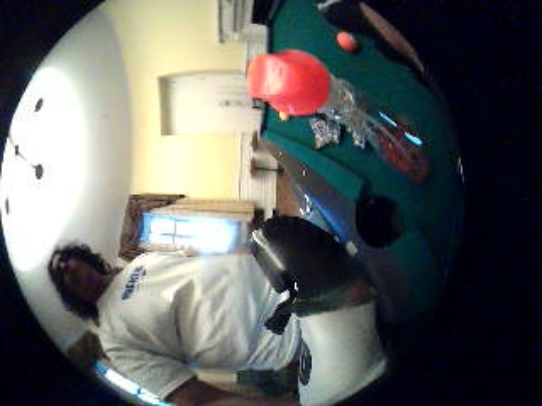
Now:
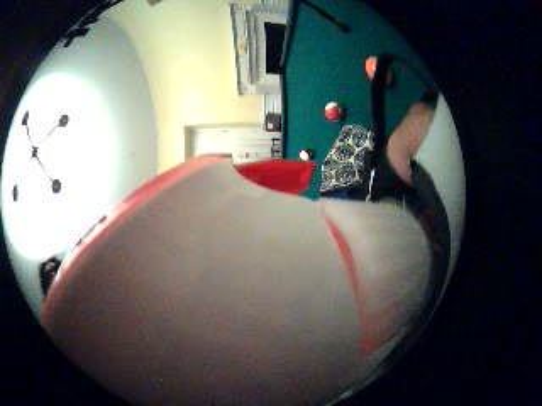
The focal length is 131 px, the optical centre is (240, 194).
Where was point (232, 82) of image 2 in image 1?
[213, 28]
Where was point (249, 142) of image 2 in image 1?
[229, 90]
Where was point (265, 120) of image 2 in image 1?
[246, 68]
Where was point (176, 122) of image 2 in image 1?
[149, 74]
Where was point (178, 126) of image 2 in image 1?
[151, 77]
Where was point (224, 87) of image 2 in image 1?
[203, 34]
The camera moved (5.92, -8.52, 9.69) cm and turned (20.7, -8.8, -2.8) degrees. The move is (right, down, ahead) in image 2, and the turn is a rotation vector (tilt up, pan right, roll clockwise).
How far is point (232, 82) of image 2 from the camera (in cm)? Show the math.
In image 1: (213, 28)
Lens distortion: too large to triangulate
Depth by eye ~ 223.9 cm
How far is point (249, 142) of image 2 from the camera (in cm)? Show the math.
In image 1: (229, 90)
Lens distortion: too large to triangulate
Depth by eye ~ 306.2 cm
